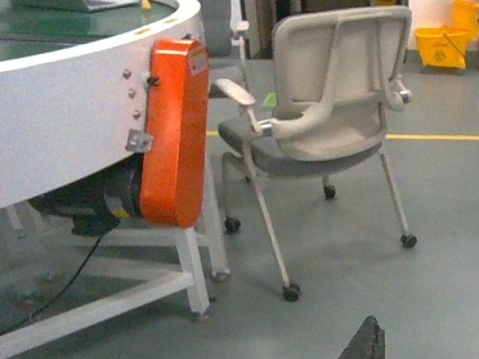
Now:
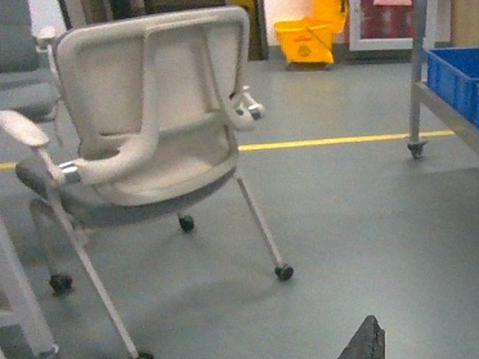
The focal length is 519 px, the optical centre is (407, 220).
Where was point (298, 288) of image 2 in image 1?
[418, 256]
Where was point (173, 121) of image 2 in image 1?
[344, 95]
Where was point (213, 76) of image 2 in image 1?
[378, 62]
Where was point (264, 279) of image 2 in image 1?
[391, 245]
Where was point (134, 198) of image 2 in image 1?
[306, 155]
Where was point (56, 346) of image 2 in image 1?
[228, 270]
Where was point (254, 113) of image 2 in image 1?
[403, 97]
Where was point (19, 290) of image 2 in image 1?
[213, 218]
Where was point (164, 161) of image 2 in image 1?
[331, 128]
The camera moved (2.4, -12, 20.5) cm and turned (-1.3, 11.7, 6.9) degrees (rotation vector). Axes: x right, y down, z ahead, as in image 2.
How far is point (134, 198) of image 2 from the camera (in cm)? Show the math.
In image 1: (306, 155)
Lens distortion: small
Without the rotation = (306, 155) rotated by (1.3, -11.7, -6.9) degrees = (181, 158)
Parallax in x = 181 - 134 = 47 px
Pixels from centre = 181 - 407 = -226 px
Depth = (focal length * move right - pixels from centre * move ahead) / parallax = (519 * 2.4 - (-226) * 20.5) / 47 = (1245.6 - (-4633)) / 47 = 5878.6 / 47 = 125.1 cm
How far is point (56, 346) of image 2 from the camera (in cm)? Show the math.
In image 1: (228, 270)
Lens distortion: small
Without the rotation = (228, 270) rotated by (1.3, -11.7, -6.9) degrees = (107, 292)
Parallax in y = 292 - 346 = -54 px
Pixels from centre = 292 - 220 = 72 px
Depth = (focal length * move down - pixels from centre * move ahead) / parallax = (519 * (-12) - 72 * 20.5) / (-54) = (-6228 - 1476) / (-54) = -7704 / (-54) = 142.7 cm
